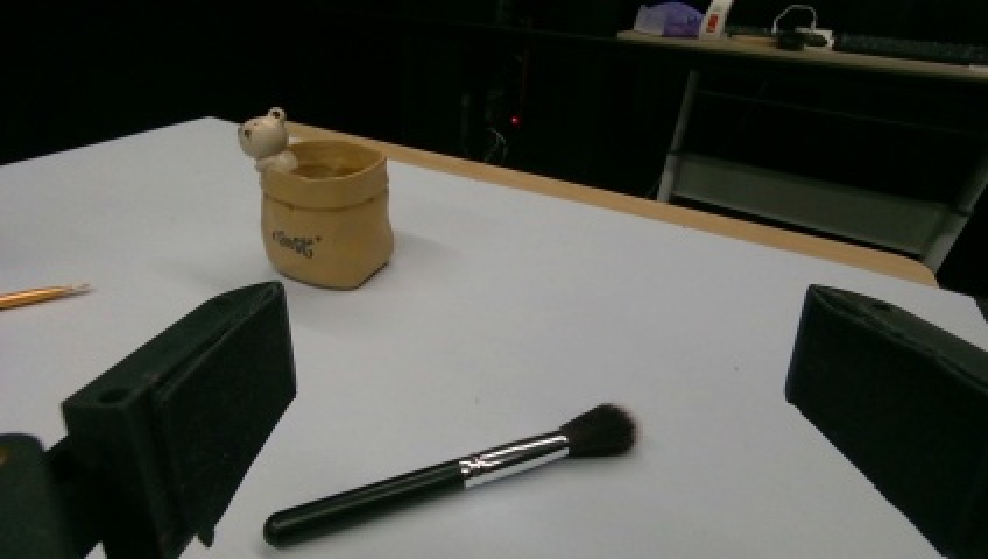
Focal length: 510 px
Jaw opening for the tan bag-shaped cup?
Around 77mm.
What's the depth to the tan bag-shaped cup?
Around 296mm.
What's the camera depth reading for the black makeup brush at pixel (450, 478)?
Around 197mm.
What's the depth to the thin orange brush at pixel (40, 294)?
Around 301mm.
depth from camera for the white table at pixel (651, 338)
Around 296mm.
